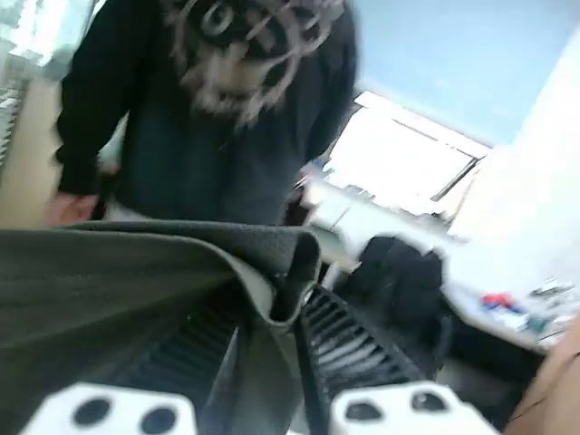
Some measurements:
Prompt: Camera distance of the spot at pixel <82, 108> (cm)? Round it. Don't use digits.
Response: sixty-three centimetres

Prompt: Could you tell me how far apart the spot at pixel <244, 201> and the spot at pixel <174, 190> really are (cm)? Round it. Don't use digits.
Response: eleven centimetres

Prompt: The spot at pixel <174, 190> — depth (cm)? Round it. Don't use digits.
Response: sixty-seven centimetres

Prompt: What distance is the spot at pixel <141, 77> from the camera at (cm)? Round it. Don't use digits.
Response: sixty-four centimetres

